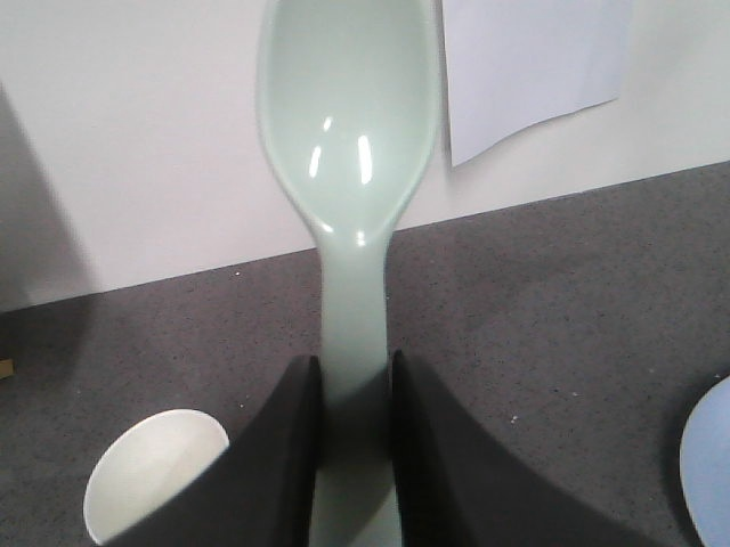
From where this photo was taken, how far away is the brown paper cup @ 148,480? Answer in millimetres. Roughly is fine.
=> Close to 393 millimetres.
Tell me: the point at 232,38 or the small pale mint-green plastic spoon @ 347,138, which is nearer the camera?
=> The small pale mint-green plastic spoon @ 347,138 is nearer.
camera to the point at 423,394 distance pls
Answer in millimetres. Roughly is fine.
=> 96 millimetres or so.
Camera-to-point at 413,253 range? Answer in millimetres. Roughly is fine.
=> Roughly 655 millimetres.
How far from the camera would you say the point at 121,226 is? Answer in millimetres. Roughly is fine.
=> 658 millimetres.
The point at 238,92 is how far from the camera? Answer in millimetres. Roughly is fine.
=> Its depth is about 576 millimetres.
